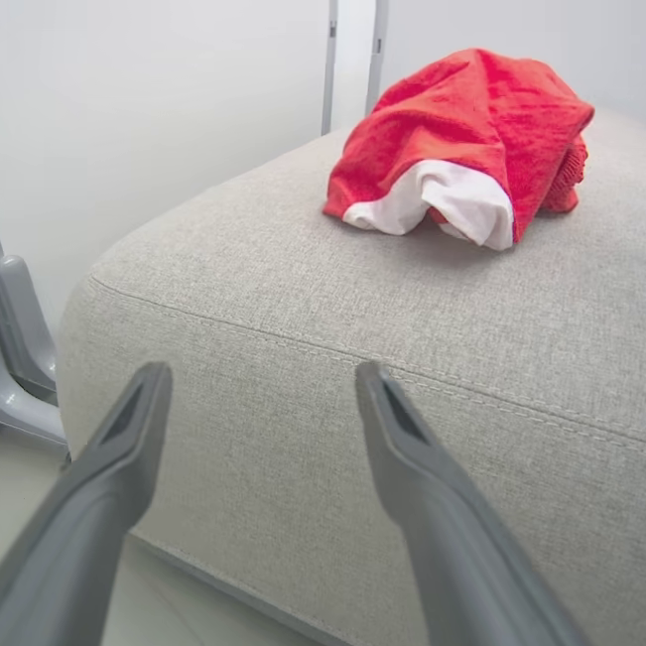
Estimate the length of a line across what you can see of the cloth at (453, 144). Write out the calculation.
Actual size ≈ 15.3 cm
Endpoints: (358, 126), (583, 170)
Size in pixels = √((583 − 358)² + (170 − 126)²) = 229 px
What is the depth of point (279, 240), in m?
0.339
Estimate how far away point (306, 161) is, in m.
0.517
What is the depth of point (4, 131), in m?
0.553
